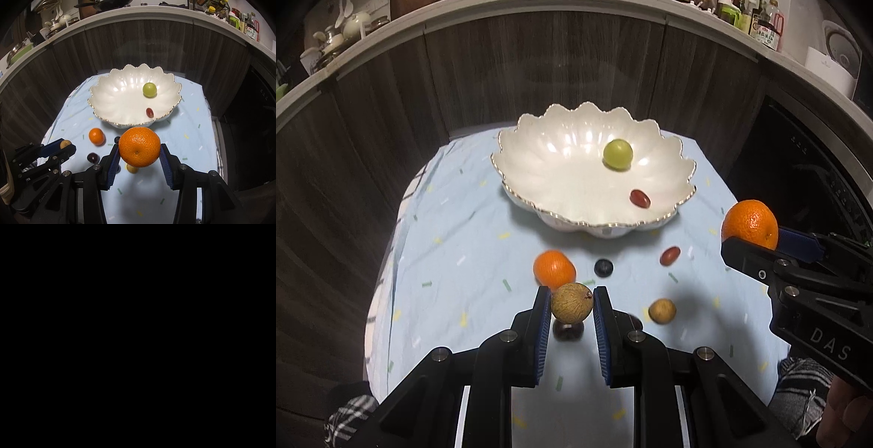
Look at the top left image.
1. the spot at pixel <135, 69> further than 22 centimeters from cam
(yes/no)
Yes
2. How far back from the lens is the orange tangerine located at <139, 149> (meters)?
Approximately 0.101 meters
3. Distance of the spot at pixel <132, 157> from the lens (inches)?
Approximately 4.0 inches
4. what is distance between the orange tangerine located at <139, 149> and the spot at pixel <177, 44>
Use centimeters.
Approximately 55.8 centimeters
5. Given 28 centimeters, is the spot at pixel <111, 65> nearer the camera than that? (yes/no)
No
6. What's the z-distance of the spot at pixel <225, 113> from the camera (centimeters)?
Approximately 63.6 centimeters
